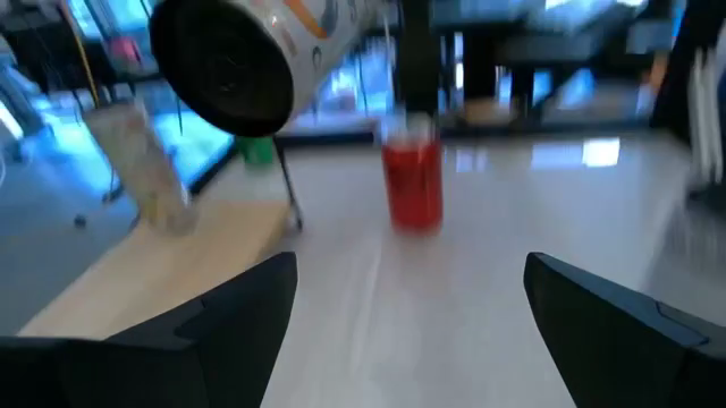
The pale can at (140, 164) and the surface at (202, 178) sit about 25 centimetres from each other.
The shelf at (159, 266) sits 39 centimetres from the camera.
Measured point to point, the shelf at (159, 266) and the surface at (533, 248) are 40 centimetres apart.
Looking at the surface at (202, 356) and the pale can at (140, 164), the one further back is the pale can at (140, 164).
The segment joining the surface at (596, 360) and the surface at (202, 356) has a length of 8 centimetres.
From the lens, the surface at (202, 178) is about 62 centimetres away.
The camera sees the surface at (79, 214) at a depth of 232 centimetres.
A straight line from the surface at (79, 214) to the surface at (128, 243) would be 244 centimetres long.
